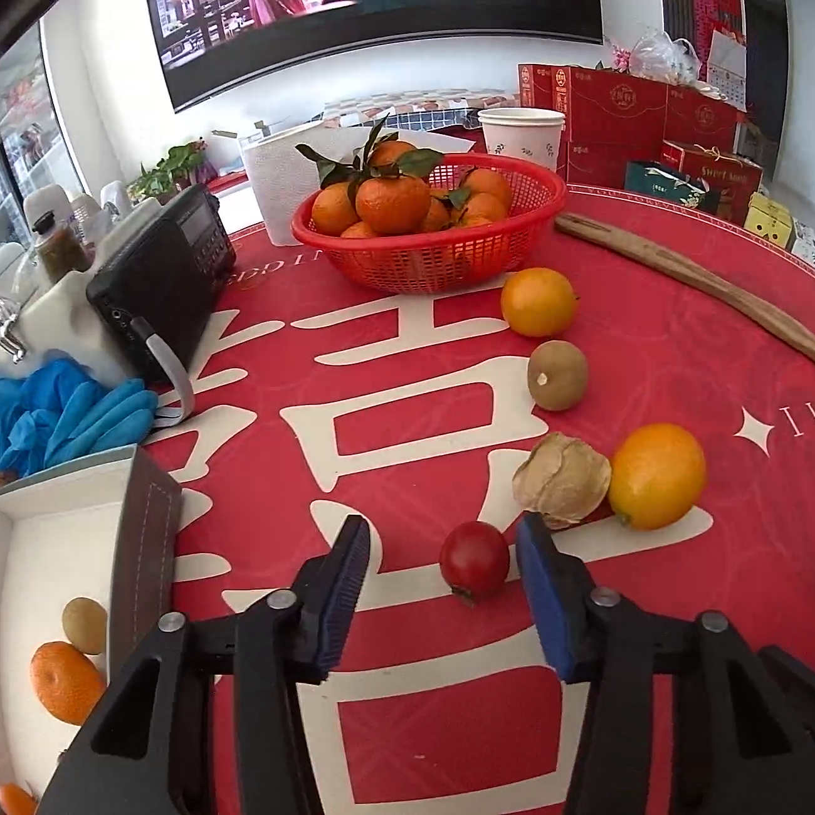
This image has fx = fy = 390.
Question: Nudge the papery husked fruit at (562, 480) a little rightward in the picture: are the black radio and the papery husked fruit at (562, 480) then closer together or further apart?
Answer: further apart

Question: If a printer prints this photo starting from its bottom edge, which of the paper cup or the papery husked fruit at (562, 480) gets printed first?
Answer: the papery husked fruit

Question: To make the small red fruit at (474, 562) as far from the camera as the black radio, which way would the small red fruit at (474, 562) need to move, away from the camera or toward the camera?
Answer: away from the camera

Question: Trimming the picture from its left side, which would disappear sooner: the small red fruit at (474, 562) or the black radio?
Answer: the black radio

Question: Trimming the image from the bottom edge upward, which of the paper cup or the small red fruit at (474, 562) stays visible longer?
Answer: the paper cup

